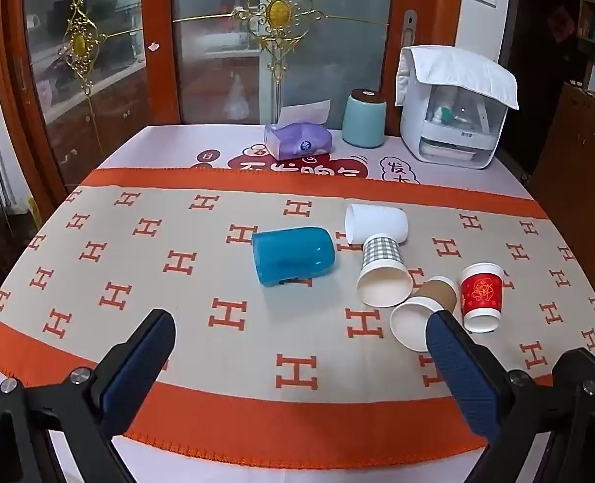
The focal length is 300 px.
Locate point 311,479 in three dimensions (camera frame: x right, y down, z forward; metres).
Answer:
(0.014, 0.236, 0.226)

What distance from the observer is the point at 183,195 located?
54.5 cm

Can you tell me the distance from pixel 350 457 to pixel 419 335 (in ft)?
0.586

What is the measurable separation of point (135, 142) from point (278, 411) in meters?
0.777

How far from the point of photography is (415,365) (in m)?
0.322

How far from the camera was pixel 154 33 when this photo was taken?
2.025 feet

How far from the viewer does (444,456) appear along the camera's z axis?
0.767 ft

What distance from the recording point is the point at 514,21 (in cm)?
183.2

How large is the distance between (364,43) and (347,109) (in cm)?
21.5

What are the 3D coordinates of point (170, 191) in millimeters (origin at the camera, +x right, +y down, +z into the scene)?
(-254, -98, 554)

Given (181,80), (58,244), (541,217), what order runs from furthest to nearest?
1. (181,80)
2. (541,217)
3. (58,244)

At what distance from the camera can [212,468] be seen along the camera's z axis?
0.226 m

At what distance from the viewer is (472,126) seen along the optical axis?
616 millimetres

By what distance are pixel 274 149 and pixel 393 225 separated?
34.0cm

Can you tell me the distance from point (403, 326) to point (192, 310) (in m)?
0.275

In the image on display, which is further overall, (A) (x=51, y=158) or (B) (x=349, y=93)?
(A) (x=51, y=158)

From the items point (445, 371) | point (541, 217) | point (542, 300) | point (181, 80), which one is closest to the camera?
point (445, 371)

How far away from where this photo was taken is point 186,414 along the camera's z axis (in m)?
0.267

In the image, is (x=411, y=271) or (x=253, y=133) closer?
(x=411, y=271)

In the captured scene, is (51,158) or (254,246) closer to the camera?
(254,246)

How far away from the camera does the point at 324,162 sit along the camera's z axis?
0.659m

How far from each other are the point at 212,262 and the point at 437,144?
59.3 centimetres

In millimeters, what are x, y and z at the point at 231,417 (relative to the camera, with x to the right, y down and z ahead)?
(-69, 187, 272)
